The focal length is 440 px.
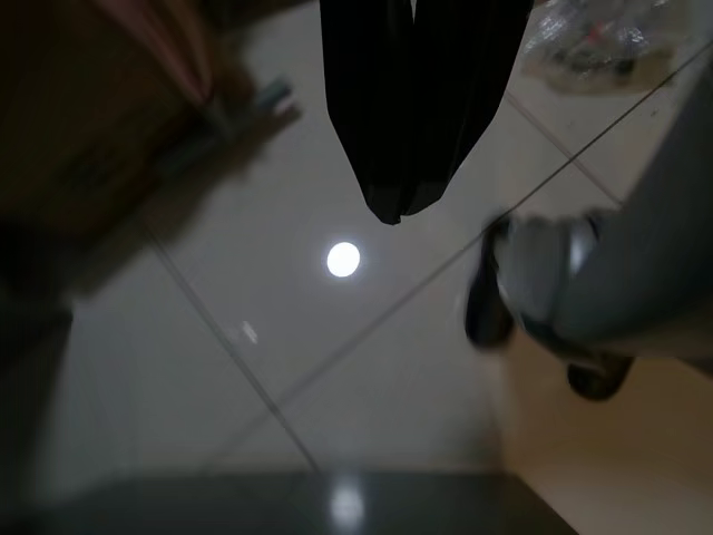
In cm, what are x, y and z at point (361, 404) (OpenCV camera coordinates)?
(0.7, 18.6, 63.0)

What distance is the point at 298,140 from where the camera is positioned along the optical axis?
27.26 inches

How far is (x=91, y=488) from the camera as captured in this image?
2.615ft

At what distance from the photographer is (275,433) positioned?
64.3 cm

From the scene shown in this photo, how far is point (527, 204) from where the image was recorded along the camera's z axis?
64.7 cm

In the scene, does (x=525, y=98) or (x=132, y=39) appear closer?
(x=132, y=39)

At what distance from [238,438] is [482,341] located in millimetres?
388

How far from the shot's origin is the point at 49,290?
0.812m

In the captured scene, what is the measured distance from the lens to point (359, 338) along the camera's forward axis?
25.51 inches

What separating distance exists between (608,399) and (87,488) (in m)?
0.898

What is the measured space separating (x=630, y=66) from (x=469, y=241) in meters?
0.357

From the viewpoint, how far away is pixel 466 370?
62.5 centimetres

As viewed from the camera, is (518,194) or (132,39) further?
(518,194)

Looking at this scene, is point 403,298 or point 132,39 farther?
point 403,298

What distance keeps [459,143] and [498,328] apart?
0.598m

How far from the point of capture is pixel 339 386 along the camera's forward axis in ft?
2.090

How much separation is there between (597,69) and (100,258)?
88.0cm

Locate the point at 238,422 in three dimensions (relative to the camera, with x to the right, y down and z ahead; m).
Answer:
(-0.176, 0.222, 0.653)

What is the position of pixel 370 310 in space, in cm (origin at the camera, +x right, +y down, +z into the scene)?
(2.0, 5.4, 65.6)

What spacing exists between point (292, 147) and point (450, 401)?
17.70 inches

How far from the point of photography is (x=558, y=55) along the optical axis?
665 mm
